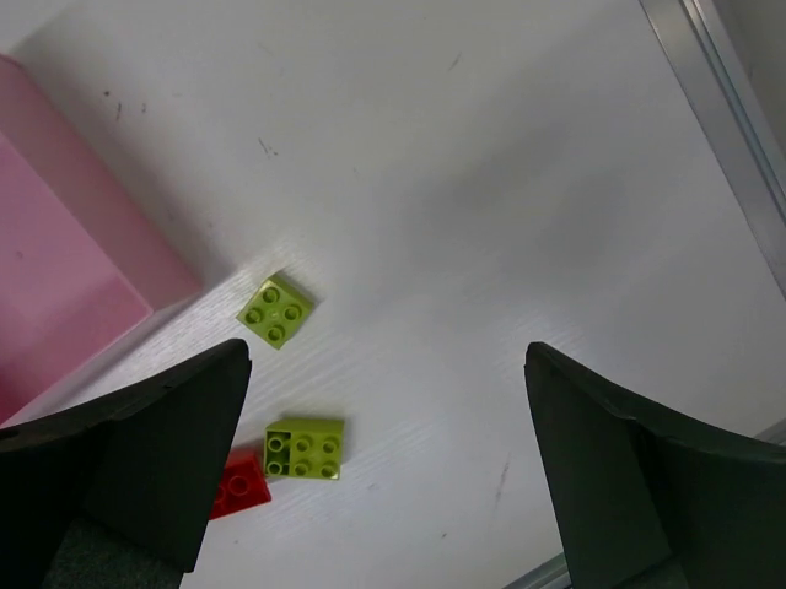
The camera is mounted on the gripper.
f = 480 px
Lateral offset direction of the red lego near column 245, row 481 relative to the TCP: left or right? left
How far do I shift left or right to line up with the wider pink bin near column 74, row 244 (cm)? left by 19.0cm
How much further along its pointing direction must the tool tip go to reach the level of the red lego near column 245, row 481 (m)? 0.018m
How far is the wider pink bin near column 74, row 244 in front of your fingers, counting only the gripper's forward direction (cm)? 12.0cm
